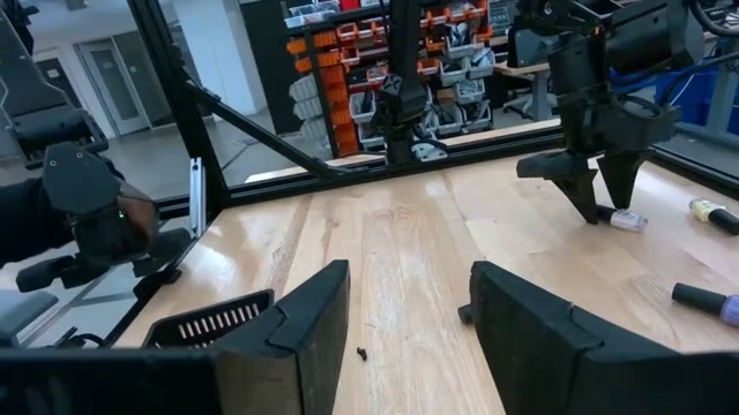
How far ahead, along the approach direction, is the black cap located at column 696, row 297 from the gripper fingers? 6.2 in.
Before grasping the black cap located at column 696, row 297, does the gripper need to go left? Nope.
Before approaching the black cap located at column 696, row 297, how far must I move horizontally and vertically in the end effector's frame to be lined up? 9.8 in to the right, 4.5 in down.
